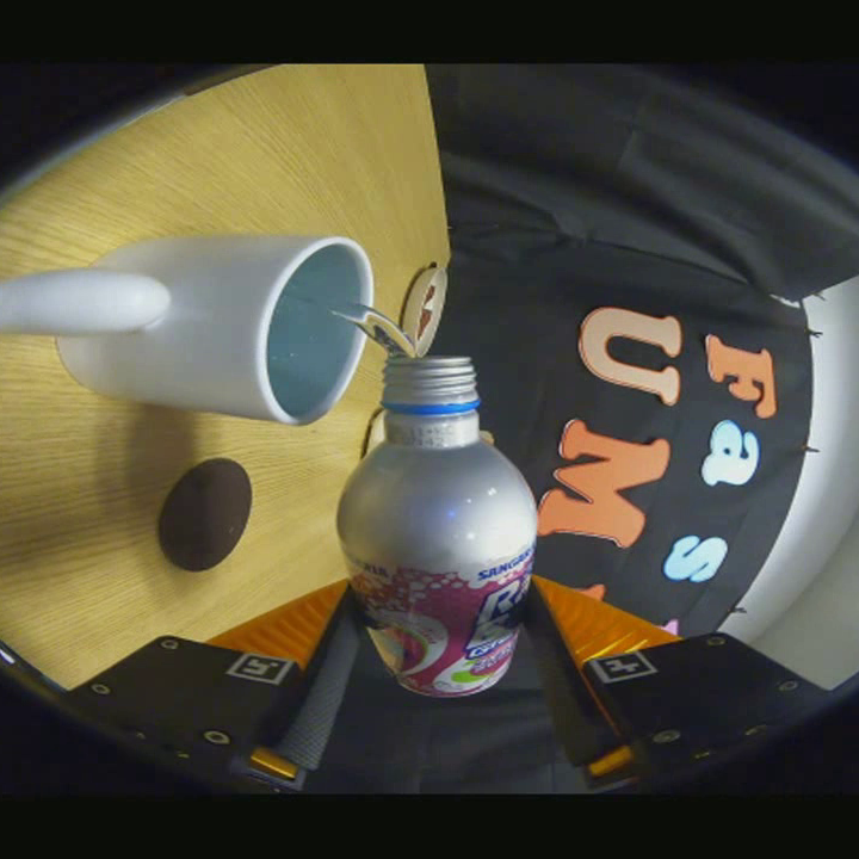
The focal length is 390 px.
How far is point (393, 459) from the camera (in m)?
0.111
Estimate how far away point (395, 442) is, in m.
0.114
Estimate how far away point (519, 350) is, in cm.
76.7
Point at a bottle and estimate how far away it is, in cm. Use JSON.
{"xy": [438, 538], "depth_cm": 10.1}
